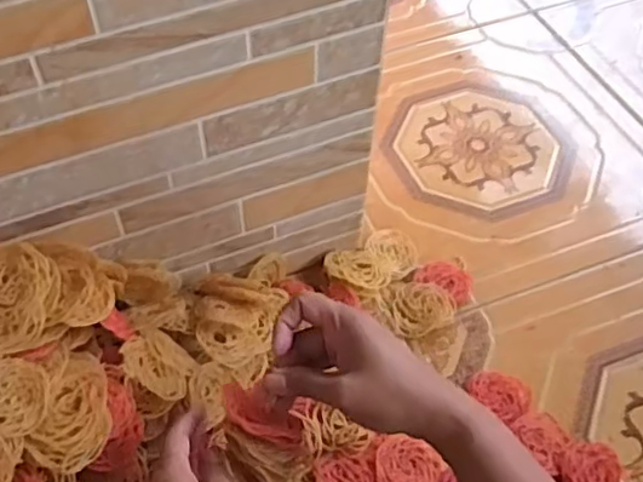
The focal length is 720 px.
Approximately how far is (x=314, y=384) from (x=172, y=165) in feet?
0.719

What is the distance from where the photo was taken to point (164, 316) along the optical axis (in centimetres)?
63.5

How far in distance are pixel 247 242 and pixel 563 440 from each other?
339 millimetres

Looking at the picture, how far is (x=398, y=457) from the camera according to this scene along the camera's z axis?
2.089ft

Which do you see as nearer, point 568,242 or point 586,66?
point 568,242

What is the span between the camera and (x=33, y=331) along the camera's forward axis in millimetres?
488

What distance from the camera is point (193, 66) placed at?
0.510 meters

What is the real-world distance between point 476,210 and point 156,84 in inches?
17.15

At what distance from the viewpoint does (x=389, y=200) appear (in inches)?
32.63

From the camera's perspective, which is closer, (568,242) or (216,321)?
(216,321)

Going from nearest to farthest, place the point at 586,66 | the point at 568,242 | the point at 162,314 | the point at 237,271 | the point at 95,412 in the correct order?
the point at 95,412 < the point at 162,314 < the point at 237,271 < the point at 568,242 < the point at 586,66

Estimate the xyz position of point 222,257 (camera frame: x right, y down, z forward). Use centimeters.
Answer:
(-9.8, 1.7, 69.1)

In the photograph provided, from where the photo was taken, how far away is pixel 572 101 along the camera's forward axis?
3.104 ft

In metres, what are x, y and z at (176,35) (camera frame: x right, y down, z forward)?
(-0.099, -0.138, 0.485)

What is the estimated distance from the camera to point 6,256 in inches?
19.77

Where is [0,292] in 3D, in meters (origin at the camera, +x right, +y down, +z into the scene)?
(-0.226, 0.036, 0.487)

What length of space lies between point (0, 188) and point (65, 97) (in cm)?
8.8

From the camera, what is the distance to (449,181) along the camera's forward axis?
855 mm

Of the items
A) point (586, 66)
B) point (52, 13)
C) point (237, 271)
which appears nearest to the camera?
point (52, 13)

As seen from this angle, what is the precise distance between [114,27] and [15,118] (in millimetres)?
93

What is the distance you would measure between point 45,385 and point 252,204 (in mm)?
253

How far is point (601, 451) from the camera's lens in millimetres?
640
